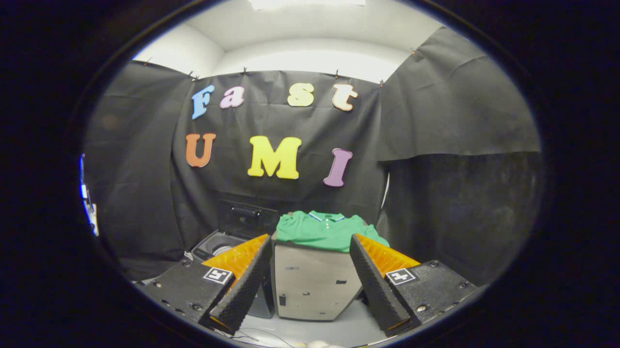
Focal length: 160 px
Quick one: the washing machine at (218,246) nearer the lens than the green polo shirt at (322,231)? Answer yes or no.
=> no
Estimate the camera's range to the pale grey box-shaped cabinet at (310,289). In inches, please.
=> 17.6 in
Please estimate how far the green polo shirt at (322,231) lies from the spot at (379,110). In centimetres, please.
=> 106.0 cm
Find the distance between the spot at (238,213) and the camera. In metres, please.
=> 0.718 m
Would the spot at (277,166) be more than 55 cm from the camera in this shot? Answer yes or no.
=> yes
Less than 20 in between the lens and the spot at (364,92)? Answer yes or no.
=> no
